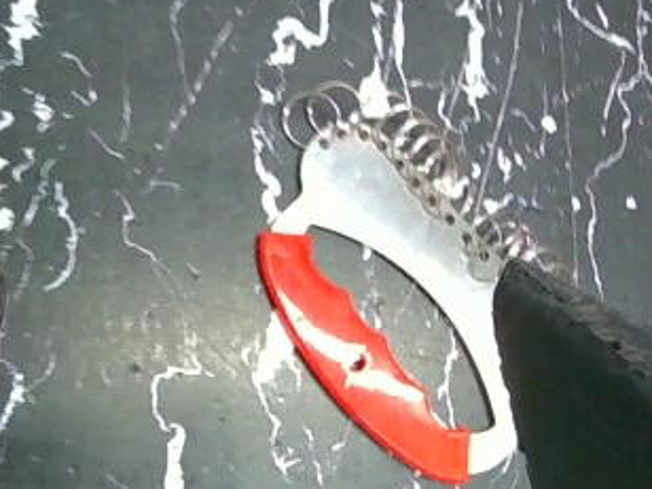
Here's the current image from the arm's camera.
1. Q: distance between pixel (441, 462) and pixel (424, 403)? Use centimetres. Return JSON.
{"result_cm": 2.2}
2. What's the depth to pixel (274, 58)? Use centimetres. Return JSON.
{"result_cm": 33.6}
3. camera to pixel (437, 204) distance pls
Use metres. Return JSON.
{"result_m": 0.343}
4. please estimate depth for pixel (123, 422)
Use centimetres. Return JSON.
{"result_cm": 29.4}
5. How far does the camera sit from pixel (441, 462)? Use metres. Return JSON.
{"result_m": 0.319}
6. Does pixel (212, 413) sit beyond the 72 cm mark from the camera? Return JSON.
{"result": false}
